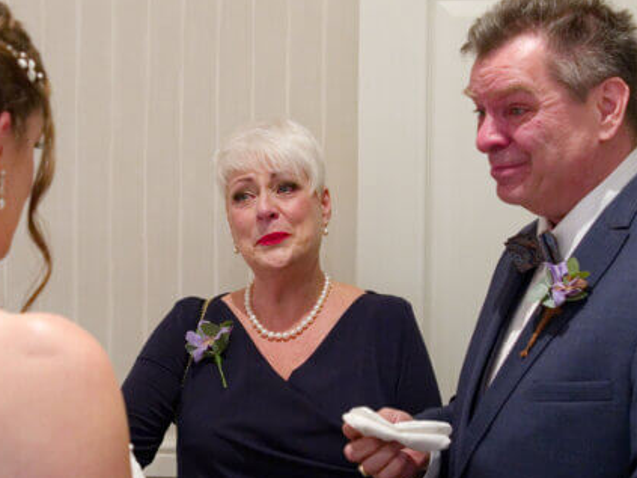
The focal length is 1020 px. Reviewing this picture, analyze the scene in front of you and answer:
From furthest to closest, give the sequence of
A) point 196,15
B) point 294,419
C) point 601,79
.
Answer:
1. point 196,15
2. point 294,419
3. point 601,79

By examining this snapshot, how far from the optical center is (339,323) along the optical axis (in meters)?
2.42

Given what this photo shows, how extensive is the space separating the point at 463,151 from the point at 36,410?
1.80 metres

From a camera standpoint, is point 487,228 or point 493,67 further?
point 487,228

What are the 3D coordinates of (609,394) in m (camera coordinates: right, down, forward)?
(0.44, 0.24, 1.58)

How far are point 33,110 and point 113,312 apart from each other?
1.68m

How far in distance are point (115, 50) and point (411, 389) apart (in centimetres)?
124

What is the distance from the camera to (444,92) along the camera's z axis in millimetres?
2660

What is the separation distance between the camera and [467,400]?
185cm

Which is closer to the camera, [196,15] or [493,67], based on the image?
[493,67]

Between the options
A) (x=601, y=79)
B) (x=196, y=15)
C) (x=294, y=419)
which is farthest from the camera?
(x=196, y=15)

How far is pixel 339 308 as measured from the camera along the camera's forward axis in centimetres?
247

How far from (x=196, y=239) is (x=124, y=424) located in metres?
1.71

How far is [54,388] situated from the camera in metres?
1.03

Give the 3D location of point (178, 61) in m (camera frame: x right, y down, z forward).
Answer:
(-0.38, -0.48, 2.80)

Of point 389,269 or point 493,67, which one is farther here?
point 389,269

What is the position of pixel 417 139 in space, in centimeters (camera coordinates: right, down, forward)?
(25, -25, 266)

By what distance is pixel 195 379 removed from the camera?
242 cm

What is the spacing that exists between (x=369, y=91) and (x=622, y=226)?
42.9 inches

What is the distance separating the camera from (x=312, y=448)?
7.46 ft

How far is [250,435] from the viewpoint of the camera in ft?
7.54

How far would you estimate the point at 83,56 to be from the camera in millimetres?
2811

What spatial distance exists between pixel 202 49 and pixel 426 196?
2.40 ft
